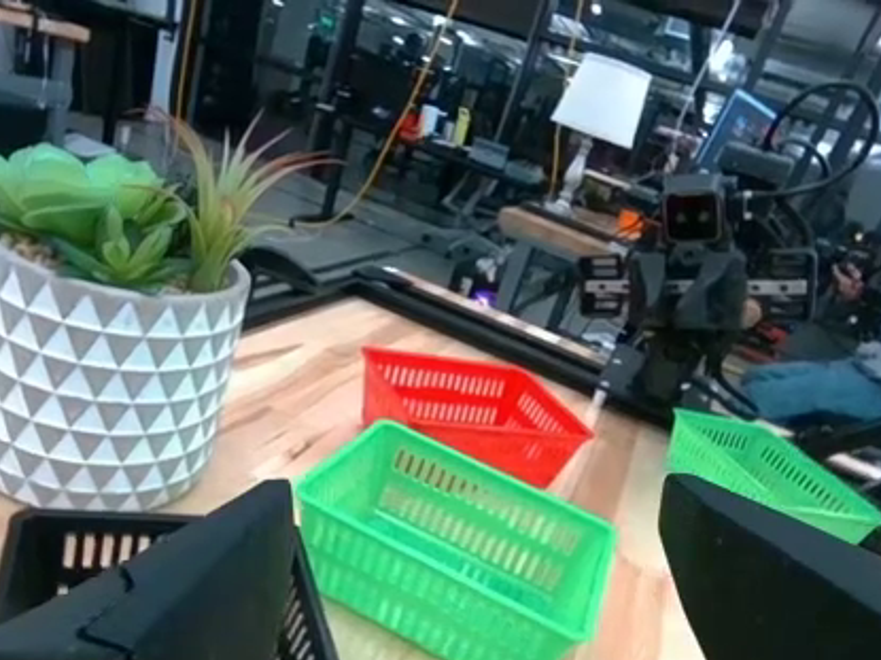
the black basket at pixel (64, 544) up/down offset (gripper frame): down: 9.6 cm
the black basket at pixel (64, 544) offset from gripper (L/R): left: 15.0 cm
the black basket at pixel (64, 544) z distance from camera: 27.3 cm
